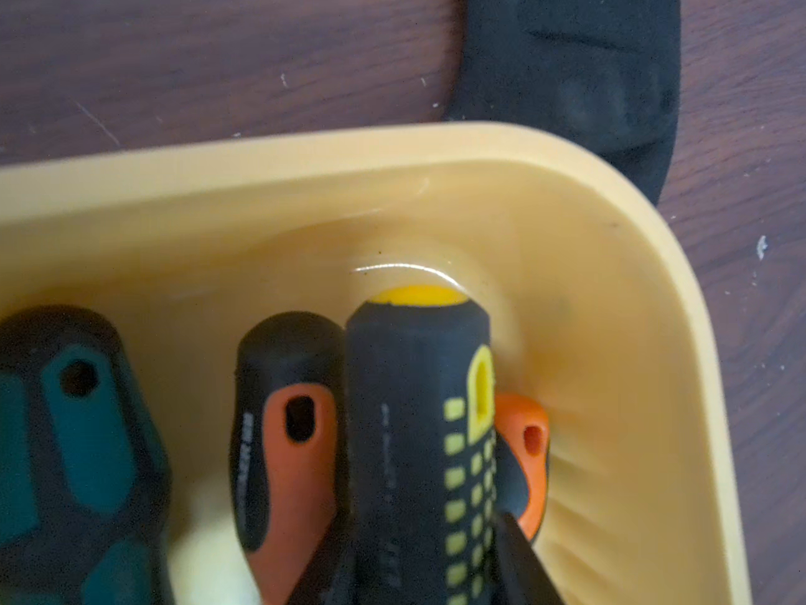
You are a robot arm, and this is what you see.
Measure how far the screwdriver at (x=68, y=473) sits above or below the gripper's centerline in the wrist view. Give it in centimeters. Reply in plain English.
=> 2.6 centimetres up in the tool frame.
Camera view: the screwdriver at (x=68, y=473) left or right of the gripper? Reply in plain English.
=> From what I can see, left.
